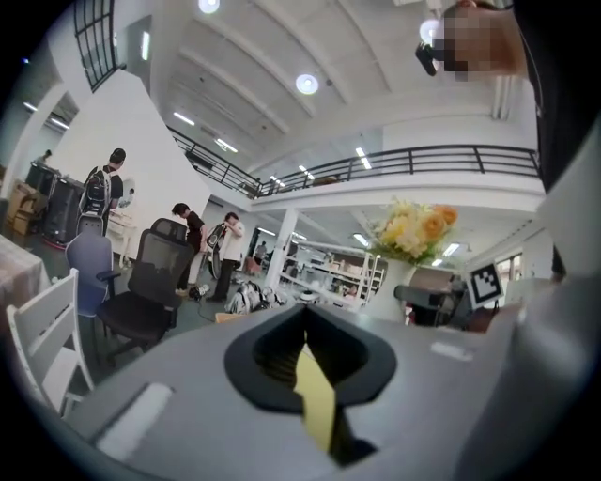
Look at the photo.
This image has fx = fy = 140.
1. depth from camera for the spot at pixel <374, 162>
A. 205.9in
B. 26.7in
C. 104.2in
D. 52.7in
C
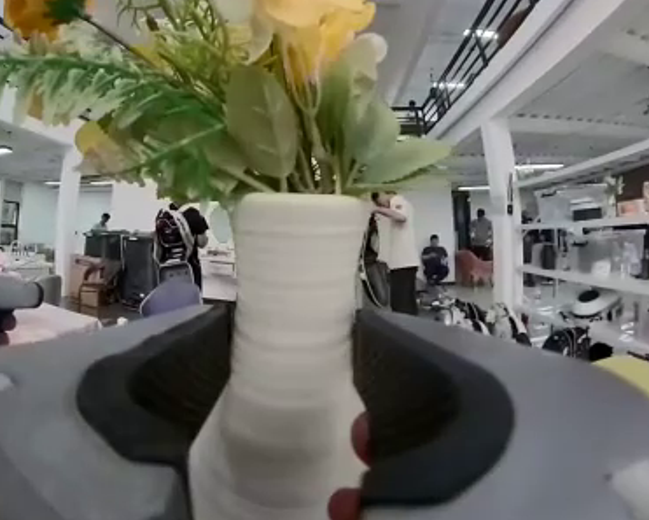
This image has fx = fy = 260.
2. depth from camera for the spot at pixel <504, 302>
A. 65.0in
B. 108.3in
B
